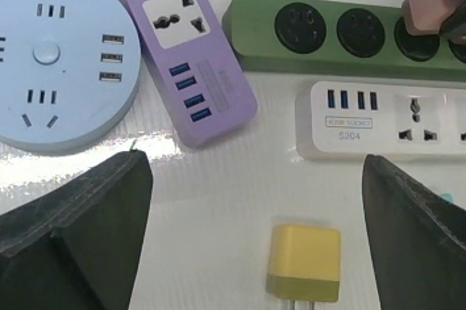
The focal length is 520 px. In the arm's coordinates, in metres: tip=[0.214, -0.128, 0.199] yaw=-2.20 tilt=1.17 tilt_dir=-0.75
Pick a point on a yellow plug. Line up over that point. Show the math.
Yellow plug: pixel (304, 269)
Going straight down, the gripper lands at: (181, 203)
Gap right in the picture ≈ 0.074 m
Gap up in the picture ≈ -0.039 m
Picture right, in the arm's axes = (cos(yaw), sin(yaw)) = (cos(-2.20), sin(-2.20)) = (-0.589, -0.808)
Picture up, in the arm's axes = (-sin(yaw), cos(yaw)) = (0.808, -0.589)
Move = gap right × picture right + gap up × picture up = 0.074 × (-0.589, -0.808) + (-0.039) × (0.808, -0.589) = (-0.075, -0.037) m
Goal = tip + move = (0.214, -0.128) + (-0.075, -0.037) = (0.139, -0.165) m
Distance to move = √((-0.075)² + (-0.037)²) = 0.084 m
Lined up already (within 0.02 m)? 0.084 ≥ 0.02, so no
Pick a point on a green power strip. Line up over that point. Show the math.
Green power strip: pixel (315, 37)
Going straight down, the gripper lands at: (181, 203)
Gap right in the picture ≈ 0.080 m
Gap up in the picture ≈ 0.111 m
Picture right, in the arm's axes = (cos(yaw), sin(yaw)) = (cos(-2.20), sin(-2.20)) = (-0.589, -0.808)
Picture up, in the arm's axes = (-sin(yaw), cos(yaw)) = (0.808, -0.589)
Move = gap right × picture right + gap up × picture up = 0.080 × (-0.589, -0.808) + 0.111 × (0.808, -0.589) = (0.043, -0.130) m
Goal = tip + move = (0.214, -0.128) + (0.043, -0.130) = (0.257, -0.258) m
Distance to move = √(0.043² + (-0.130)²) = 0.137 m
Lined up already (within 0.02 m)? 0.137 ≥ 0.02, so no
